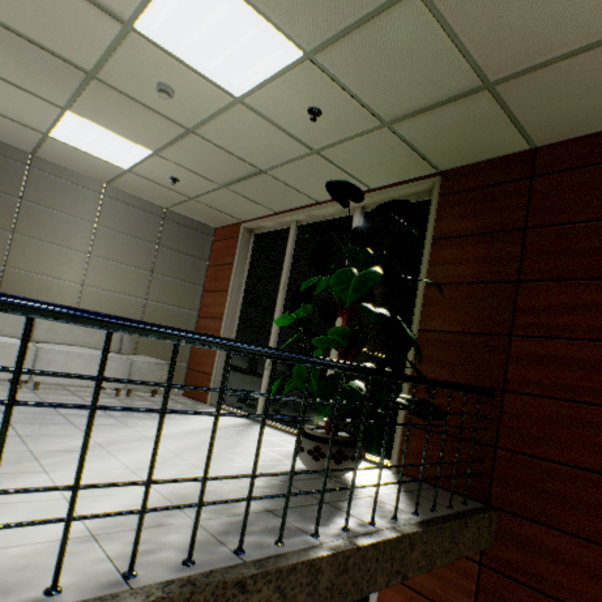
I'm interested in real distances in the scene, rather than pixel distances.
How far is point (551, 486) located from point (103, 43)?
5.17 metres

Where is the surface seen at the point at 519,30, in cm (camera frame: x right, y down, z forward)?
(143, -174, 276)

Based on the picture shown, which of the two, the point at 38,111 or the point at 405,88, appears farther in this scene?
the point at 38,111

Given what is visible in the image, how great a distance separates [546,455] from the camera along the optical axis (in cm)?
314

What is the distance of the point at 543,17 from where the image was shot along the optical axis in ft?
8.63

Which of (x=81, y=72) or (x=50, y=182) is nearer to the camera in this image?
(x=81, y=72)

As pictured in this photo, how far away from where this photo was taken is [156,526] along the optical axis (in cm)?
208

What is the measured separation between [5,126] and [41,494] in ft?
17.5

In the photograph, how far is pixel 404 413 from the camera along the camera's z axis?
422cm

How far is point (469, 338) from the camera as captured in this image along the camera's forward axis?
3.90 m

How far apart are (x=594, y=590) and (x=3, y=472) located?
402cm

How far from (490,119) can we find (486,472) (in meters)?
3.08

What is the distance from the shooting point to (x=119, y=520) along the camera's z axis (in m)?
2.10

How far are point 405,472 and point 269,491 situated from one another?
1.77m

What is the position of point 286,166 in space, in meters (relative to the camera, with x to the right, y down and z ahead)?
(-0.15, -1.62, 5.31)

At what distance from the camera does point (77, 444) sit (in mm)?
3427

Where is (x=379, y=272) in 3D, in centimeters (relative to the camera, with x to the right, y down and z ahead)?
(65, -22, 339)

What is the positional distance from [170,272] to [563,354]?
258 inches

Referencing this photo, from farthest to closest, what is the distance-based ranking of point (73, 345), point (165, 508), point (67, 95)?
point (73, 345) > point (67, 95) > point (165, 508)

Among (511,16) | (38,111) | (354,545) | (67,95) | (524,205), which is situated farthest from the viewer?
(38,111)

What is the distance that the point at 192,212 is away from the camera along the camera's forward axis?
7.80 meters

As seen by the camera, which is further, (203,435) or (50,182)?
(50,182)

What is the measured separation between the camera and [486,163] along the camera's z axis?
13.9 feet
